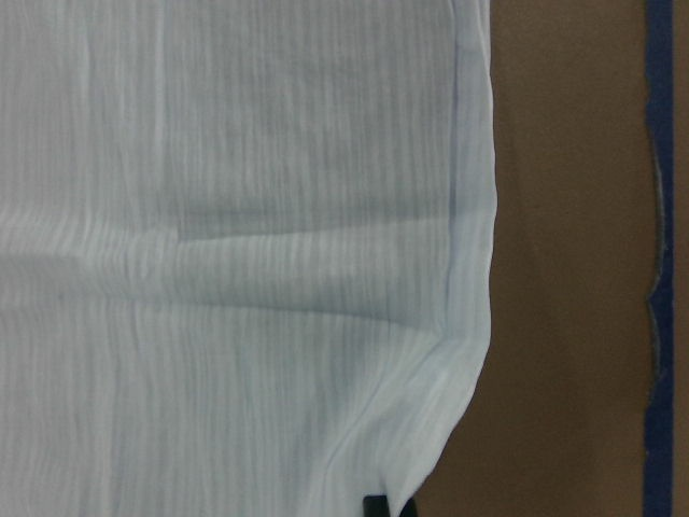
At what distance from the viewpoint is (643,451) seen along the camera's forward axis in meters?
0.179

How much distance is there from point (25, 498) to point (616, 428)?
0.239 m

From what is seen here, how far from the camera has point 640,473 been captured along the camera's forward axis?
0.179 metres

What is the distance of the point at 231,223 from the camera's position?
20.1 cm

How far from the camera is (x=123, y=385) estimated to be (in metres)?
0.204

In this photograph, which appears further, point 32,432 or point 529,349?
point 32,432

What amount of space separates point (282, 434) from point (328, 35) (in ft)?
0.522

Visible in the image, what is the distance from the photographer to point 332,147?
19.7cm

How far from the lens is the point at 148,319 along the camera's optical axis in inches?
8.02

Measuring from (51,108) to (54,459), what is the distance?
5.85 inches

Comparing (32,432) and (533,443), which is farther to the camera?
(32,432)

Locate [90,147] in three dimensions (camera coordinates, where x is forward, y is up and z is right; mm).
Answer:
(209, 46, -107)

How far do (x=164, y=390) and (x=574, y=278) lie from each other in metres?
0.166

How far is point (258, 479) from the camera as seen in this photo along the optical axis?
19.7 centimetres

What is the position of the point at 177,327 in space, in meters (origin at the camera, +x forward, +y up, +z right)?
(0.202, -0.029, -0.069)

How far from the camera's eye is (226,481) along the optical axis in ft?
0.652

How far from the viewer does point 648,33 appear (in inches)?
7.20

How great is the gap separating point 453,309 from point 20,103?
20.2cm

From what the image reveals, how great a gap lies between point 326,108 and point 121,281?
11.0cm

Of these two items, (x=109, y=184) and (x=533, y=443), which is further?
(x=109, y=184)

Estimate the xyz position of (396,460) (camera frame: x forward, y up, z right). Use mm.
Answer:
(166, -68, 17)
